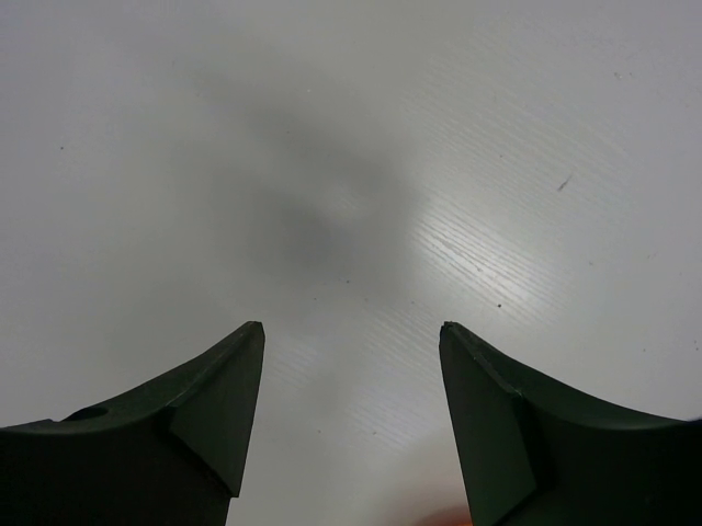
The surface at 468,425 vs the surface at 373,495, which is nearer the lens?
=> The surface at 468,425
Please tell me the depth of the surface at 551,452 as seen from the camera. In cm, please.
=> 6.6 centimeters
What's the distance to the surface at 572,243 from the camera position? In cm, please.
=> 29.0 centimeters
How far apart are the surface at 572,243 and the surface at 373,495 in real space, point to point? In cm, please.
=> 23.7 centimeters
